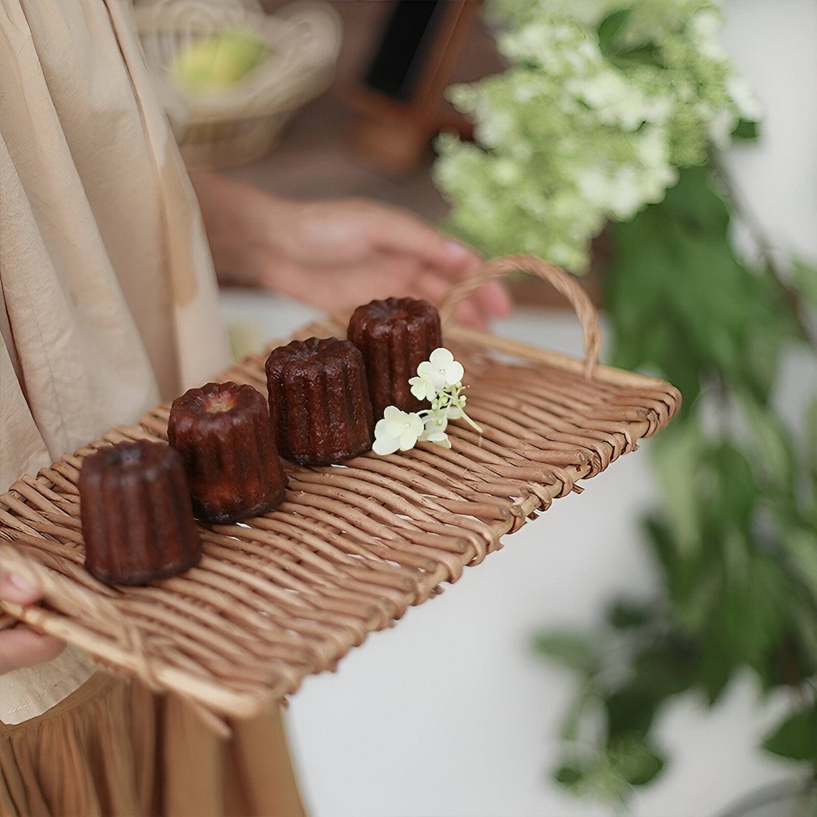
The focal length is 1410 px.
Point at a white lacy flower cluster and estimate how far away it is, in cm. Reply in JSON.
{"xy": [427, 420], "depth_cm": 60.4}
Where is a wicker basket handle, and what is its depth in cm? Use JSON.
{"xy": [547, 275], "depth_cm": 63.4}
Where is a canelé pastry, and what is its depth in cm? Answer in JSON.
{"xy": [226, 451], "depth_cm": 56.2}
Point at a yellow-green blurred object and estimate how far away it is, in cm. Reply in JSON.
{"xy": [218, 61], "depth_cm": 106.6}
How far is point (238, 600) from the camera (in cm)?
53.4
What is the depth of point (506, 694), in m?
0.972
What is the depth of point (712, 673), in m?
0.787
